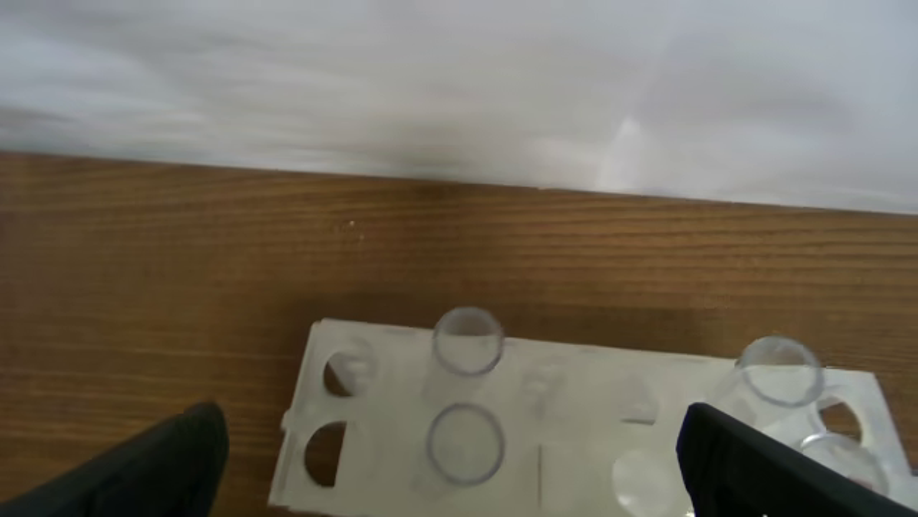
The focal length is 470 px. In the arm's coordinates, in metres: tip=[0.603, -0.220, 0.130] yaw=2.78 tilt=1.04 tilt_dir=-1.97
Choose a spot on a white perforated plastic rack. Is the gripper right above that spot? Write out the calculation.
White perforated plastic rack: at (568, 418)
Going straight down, the gripper lands at: (445, 466)
Offset right in the image ≈ 0.036 m
Offset up in the image ≈ 0.015 m
Image right, in the arm's axes = (cos(yaw), sin(yaw)) = (cos(2.78), sin(2.78)) = (-0.935, 0.354)
Image up, in the arm's axes = (-sin(yaw), cos(yaw)) = (-0.354, -0.935)
Move = offset right × image right + offset up × image up = 0.036 × (-0.935, 0.354) + 0.015 × (-0.354, -0.935) = (-0.039, -0.001) m
Target = tip + move = (0.603, -0.220) + (-0.039, -0.001) = (0.564, -0.221) m
Distance to move = √((-0.039)² + (-0.001)²) = 0.039 m
Lined up (within 0.02 m)? 0.039 ≥ 0.02, so no
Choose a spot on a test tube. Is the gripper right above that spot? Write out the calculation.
Test tube: at (453, 382)
Going straight down, the gripper lands at: (445, 466)
Offset right in the image ≈ 0.002 m
Offset up in the image ≈ 0.024 m
Image right, in the arm's axes = (cos(yaw), sin(yaw)) = (cos(2.78), sin(2.78)) = (-0.935, 0.354)
Image up, in the arm's axes = (-sin(yaw), cos(yaw)) = (-0.354, -0.935)
Move = offset right × image right + offset up × image up = 0.002 × (-0.935, 0.354) + 0.024 × (-0.354, -0.935) = (-0.010, -0.022) m
Target = tip + move = (0.603, -0.220) + (-0.010, -0.022) = (0.593, -0.242) m
Distance to move = √((-0.010)² + (-0.022)²) = 0.024 m
Lined up (within 0.02 m)? 0.024 ≥ 0.02, so no
